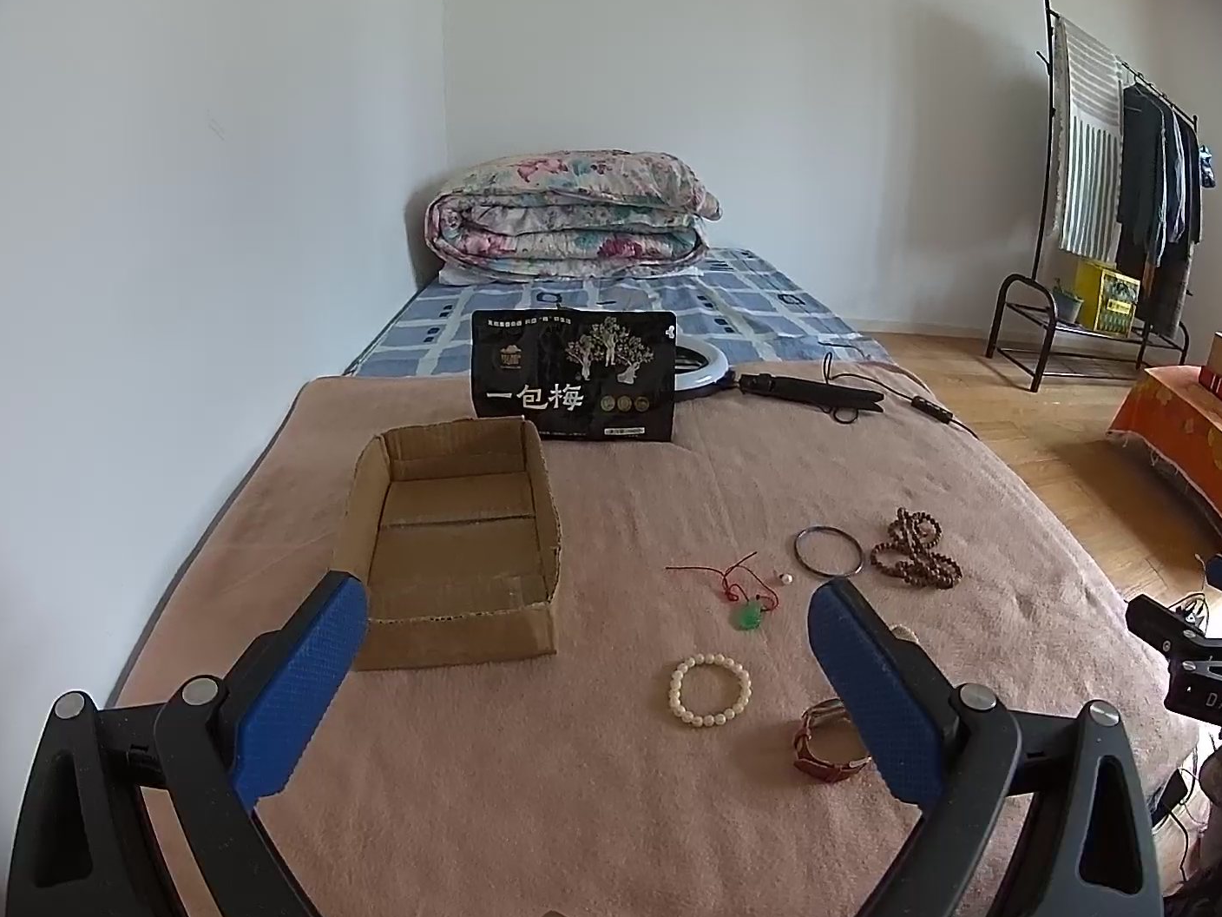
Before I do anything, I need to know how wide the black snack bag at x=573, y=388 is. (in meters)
0.15 meters
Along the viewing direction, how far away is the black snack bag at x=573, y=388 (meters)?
0.62 meters
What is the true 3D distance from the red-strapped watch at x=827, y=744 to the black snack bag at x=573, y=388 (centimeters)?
45 centimeters
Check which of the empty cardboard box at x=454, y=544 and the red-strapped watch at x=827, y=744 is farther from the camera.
The empty cardboard box
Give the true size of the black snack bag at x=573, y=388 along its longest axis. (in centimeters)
24 centimeters
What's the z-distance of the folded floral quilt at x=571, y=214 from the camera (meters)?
1.27 meters
